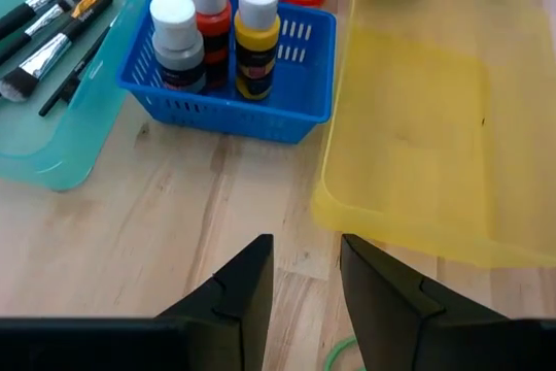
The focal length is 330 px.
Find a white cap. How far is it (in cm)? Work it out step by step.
Position in the image: (180, 22)
Edge pixels: (154, 25), (196, 25)
Span in the image = 196 - 154 = 42 px
Real span ~ 2.4 cm
Distance from the camera = focal length * real span / span in the image = 330 * 2.4 / 42 = 18.9 cm
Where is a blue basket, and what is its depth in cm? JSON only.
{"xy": [277, 119], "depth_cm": 24.3}
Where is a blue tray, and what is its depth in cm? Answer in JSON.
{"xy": [9, 129], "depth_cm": 26.1}
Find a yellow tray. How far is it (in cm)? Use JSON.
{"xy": [448, 183], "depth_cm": 30.2}
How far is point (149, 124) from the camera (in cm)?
28.1
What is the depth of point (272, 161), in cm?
28.5
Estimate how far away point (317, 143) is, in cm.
29.8
